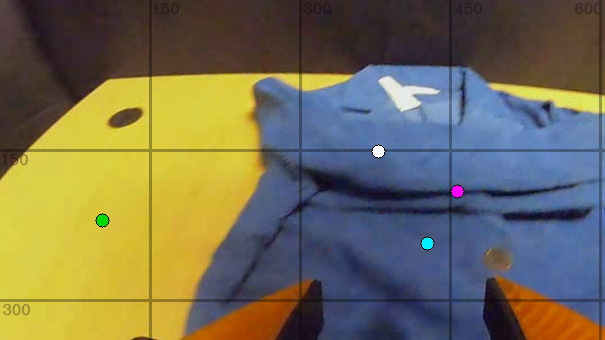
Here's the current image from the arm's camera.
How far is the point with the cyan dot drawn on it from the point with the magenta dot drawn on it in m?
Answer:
0.058 m
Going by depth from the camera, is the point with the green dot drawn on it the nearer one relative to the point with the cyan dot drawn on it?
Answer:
No
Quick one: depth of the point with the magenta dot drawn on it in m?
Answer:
0.272 m
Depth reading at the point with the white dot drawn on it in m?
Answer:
0.305 m
